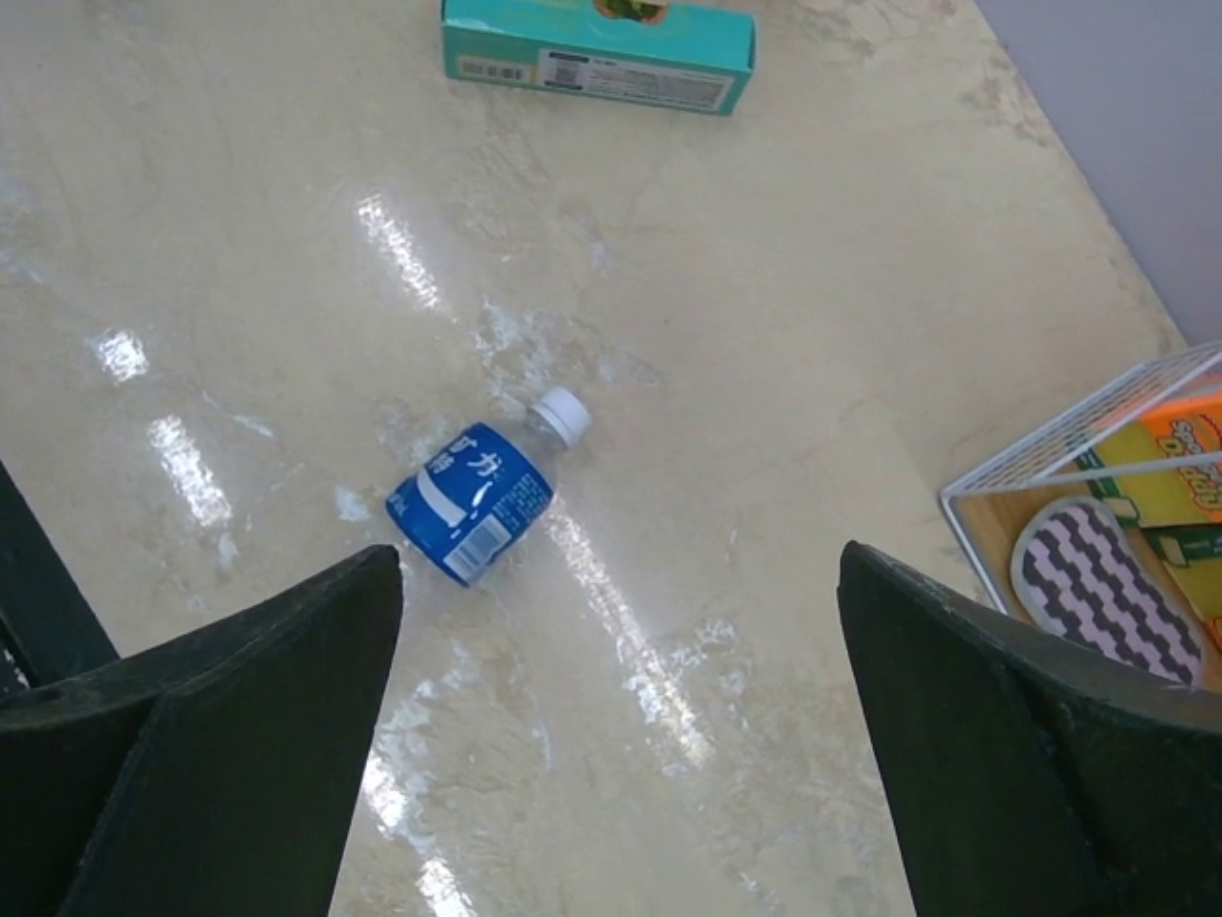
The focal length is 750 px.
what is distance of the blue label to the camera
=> 14.9 inches
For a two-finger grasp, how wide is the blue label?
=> 2.7 inches
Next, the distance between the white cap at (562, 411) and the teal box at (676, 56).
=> 9.0 inches
